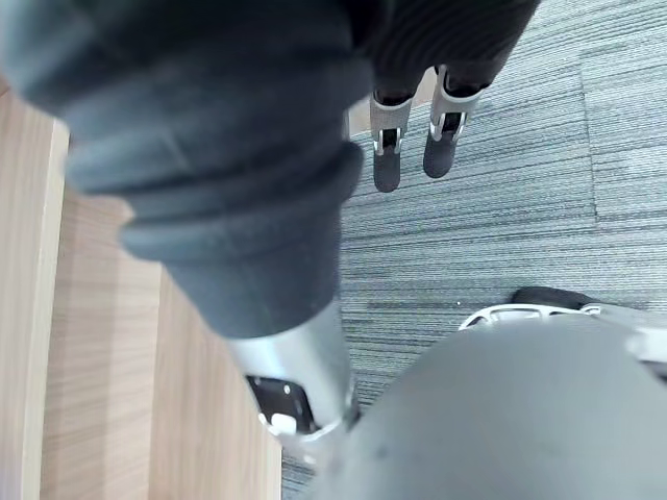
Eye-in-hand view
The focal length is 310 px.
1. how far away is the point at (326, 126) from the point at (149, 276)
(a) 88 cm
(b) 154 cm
(a) 88 cm
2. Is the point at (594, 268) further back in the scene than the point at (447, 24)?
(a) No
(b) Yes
(b) Yes
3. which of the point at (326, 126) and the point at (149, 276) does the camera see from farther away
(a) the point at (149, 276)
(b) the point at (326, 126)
(a) the point at (149, 276)
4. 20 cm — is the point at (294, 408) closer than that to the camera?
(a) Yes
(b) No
(a) Yes
